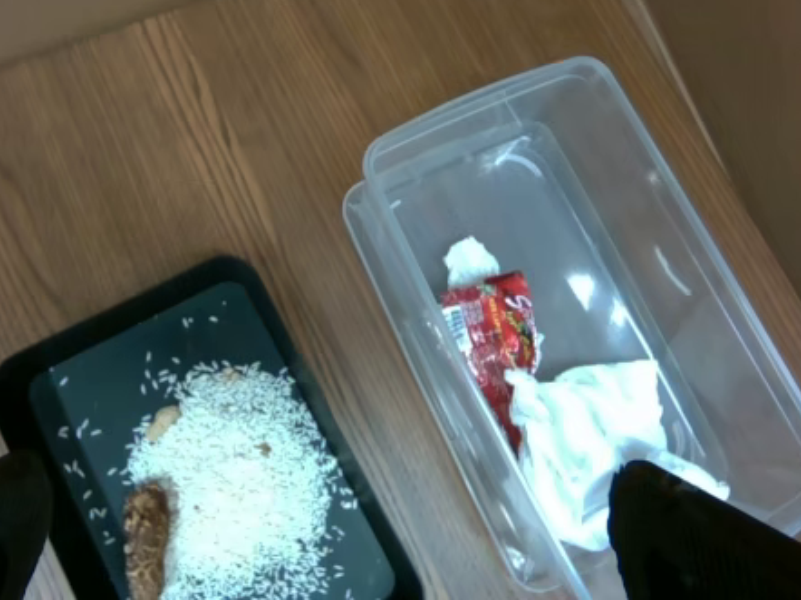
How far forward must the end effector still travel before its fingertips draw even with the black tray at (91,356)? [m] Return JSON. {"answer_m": 0.27}
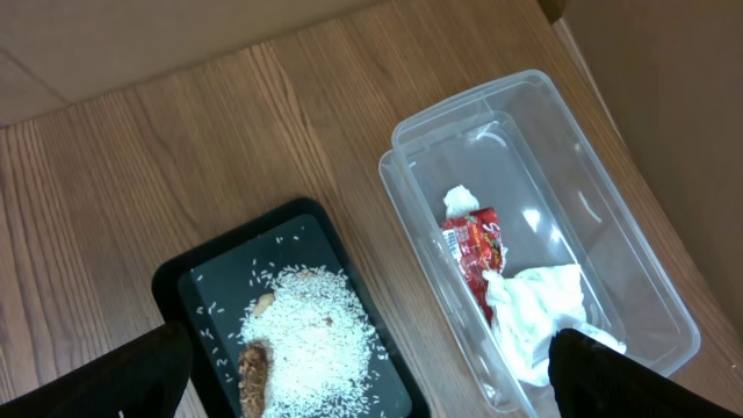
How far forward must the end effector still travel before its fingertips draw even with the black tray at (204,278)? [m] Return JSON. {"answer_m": 0.26}
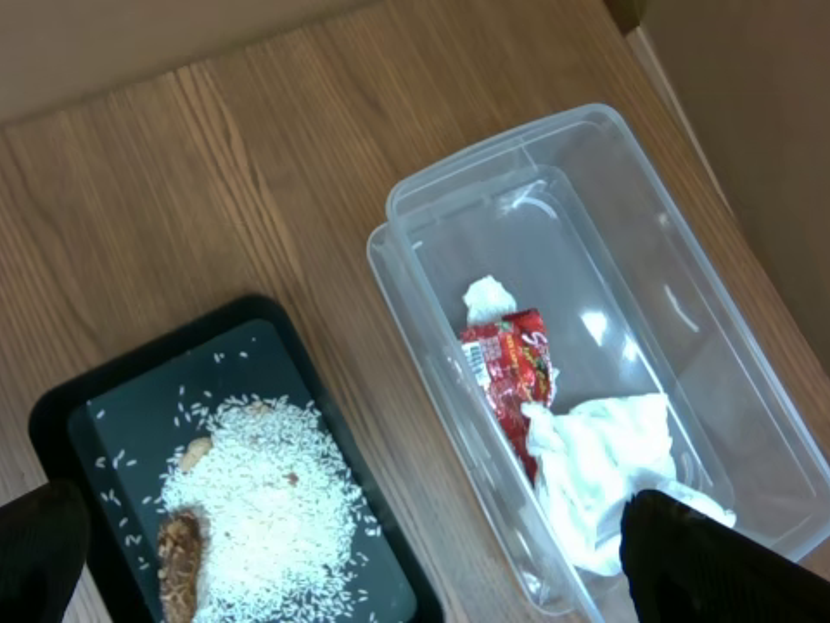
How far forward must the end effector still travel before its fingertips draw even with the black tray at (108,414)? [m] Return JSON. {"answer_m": 0.26}
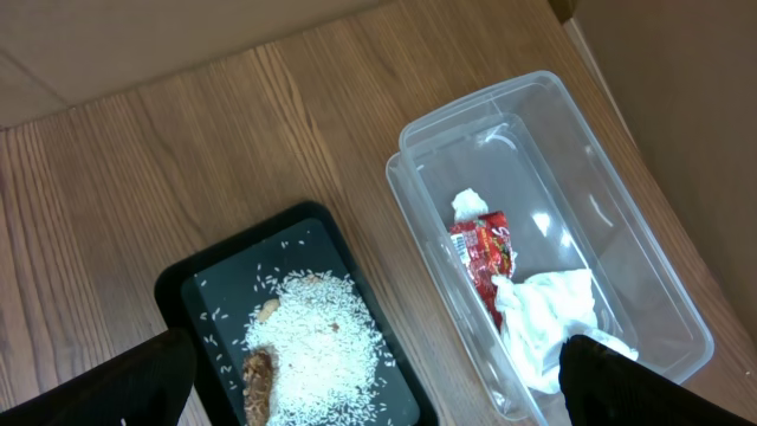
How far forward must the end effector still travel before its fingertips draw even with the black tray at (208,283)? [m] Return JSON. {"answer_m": 0.26}
